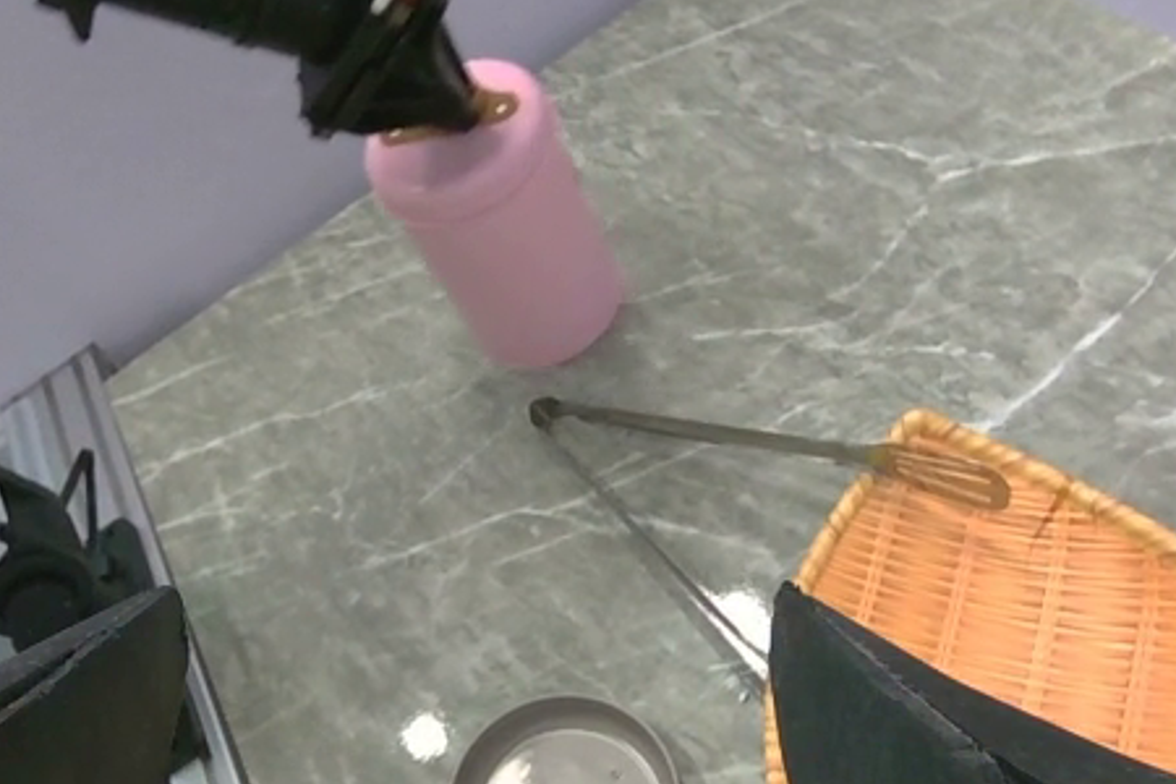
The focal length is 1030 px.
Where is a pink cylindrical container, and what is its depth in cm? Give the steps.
Pixel: (497, 215)
Edges: (433, 273), (576, 172)
Apparent size = √((576 − 433)² + (273 − 172)²) = 175 px
Actual size ≈ 9.8 cm
Depth = focal length × actual size ÷ apparent size = 1030 × 9.8 ÷ 175 = 57.7 cm
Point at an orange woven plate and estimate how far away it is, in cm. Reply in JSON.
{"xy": [1067, 607], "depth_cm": 46.4}
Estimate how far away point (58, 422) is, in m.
0.81
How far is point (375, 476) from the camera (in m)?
0.67
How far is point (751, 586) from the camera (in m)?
0.54
